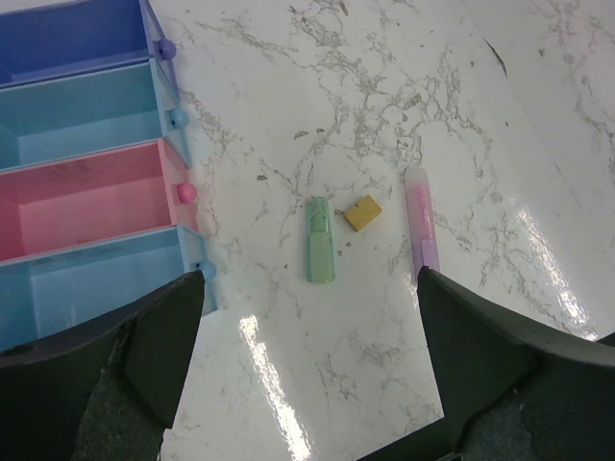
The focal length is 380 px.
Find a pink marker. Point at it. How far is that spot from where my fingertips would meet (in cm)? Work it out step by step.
Where the fingertips would meet: pixel (308, 279), depth ≈ 14.9 cm
Pink marker: pixel (421, 221), depth ≈ 38.0 cm
Ahead = object depth - fingertip depth = 38.0 - 14.9 = 23.1 cm
Right of the fingertips ≈ 11.1 cm
Down from the fingertips ≈ -2.9 cm
Distance = sqrt(ahead^2 + right^2 + down^2) = sqrt(23.1^2 + 11.1^2 + (-2.9)^2) = 25.8 cm
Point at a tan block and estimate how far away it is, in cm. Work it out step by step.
Location: (363, 212)
Edge pixels: (349, 224), (375, 202)
Span in the image = sqrt((375 - 349)^2 + (224 - 202)^2) = 34 px
Real span ≈ 3.4 cm
Depth = focal length * real span / span in the image = 380 * 3.4 / 34 = 38.0 cm
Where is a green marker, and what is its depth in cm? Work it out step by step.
Location: (321, 240)
Edge pixels: (317, 197), (321, 283)
Span in the image = sqrt((321 - 317)^2 + (283 - 197)^2) = 86 px
Real span ≈ 8.4 cm
Depth = focal length * real span / span in the image = 380 * 8.4 / 86 = 37.1 cm
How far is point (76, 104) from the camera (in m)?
0.351
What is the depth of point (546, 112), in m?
0.412
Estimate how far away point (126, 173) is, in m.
0.350
